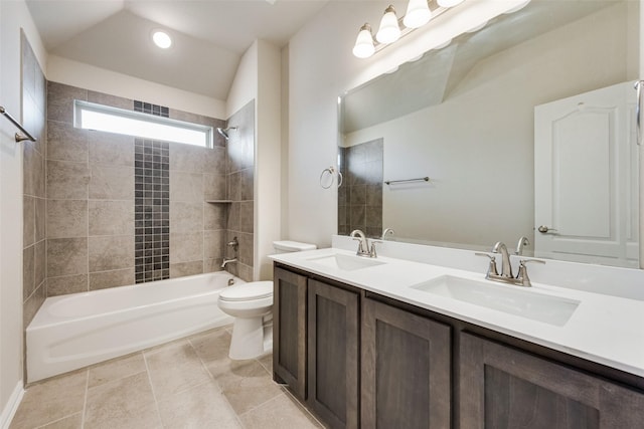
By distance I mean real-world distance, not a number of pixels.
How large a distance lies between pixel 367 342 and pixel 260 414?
884mm

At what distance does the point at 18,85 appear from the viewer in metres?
1.59

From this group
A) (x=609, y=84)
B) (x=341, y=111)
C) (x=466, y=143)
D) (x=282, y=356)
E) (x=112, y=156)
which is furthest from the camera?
(x=112, y=156)

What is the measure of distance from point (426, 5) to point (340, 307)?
1591 mm

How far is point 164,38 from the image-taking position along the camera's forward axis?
2449mm

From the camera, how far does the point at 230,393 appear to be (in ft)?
5.24

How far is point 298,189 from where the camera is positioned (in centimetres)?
245

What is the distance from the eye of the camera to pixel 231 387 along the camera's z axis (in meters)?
1.65

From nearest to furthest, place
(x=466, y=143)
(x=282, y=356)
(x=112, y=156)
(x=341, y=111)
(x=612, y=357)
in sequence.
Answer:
1. (x=612, y=357)
2. (x=466, y=143)
3. (x=282, y=356)
4. (x=341, y=111)
5. (x=112, y=156)

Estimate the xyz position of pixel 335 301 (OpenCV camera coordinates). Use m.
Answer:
(0.06, 0.41, 1.20)

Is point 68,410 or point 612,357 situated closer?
point 612,357

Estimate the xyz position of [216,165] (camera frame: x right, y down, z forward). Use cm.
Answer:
(-131, -61, 318)

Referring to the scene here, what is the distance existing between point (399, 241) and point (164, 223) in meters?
2.55

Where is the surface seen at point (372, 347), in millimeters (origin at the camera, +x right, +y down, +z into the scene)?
(204, 533, 1026)

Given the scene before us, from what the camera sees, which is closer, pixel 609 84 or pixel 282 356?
pixel 609 84

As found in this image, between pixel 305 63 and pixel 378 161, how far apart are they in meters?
1.26

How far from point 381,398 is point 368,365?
0.40 ft

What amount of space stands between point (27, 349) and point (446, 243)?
271 cm

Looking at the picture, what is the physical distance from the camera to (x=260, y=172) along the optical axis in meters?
2.55

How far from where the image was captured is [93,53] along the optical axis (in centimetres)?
236

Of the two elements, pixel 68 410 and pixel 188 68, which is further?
pixel 188 68

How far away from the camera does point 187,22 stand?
92.7 inches

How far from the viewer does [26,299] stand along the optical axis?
172 cm
